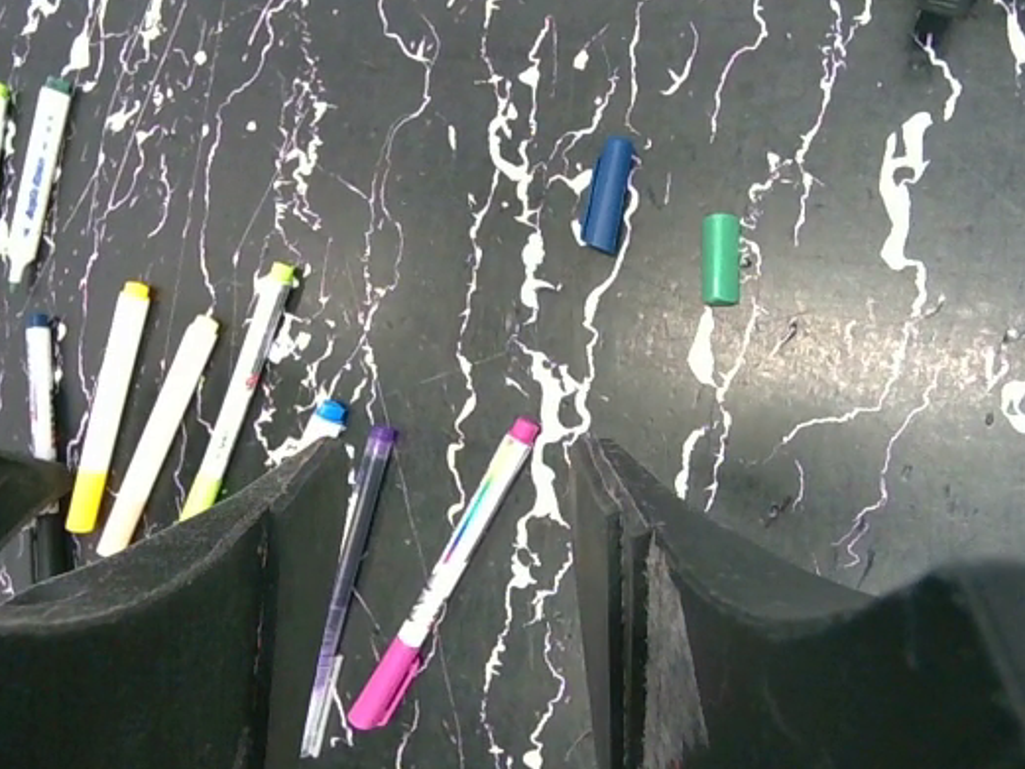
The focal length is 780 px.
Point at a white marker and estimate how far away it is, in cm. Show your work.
Pixel: (58, 91)
Opposite edges: (16, 282), (58, 78)
Span in pixels = √((58 − 16)² + (282 − 78)²) = 208 px
Actual span ≈ 10.6 cm
Depth = focal length × actual span ÷ span in pixels = 780 × 10.6 ÷ 208 = 39.8 cm
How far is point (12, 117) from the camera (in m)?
0.408
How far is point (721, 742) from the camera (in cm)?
6.2
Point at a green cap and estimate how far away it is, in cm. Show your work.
Pixel: (723, 233)
Opposite edges: (722, 213), (722, 305)
Span in pixels = 305 − 213 = 92 px
Actual span ≈ 3.2 cm
Depth = focal length × actual span ÷ span in pixels = 780 × 3.2 ÷ 92 = 27.1 cm
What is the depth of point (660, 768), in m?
0.079
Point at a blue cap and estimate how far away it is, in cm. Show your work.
Pixel: (608, 187)
Opposite edges: (597, 248), (617, 135)
Span in pixels = √((617 − 597)² + (248 − 135)²) = 115 px
Actual span ≈ 4.2 cm
Depth = focal length × actual span ÷ span in pixels = 780 × 4.2 ÷ 115 = 28.5 cm
